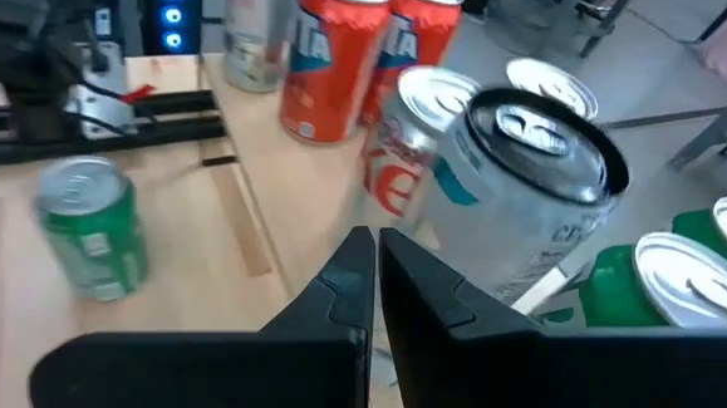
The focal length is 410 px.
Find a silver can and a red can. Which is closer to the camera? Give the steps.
Silver can: at (525, 183), depth ≈ 11.3 cm
Red can: at (343, 10), depth ≈ 25.5 cm
Compare the depths: 11.3 < 25.5
Closer: silver can
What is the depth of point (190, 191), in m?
0.452
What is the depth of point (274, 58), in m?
0.338
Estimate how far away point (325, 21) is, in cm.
25.8
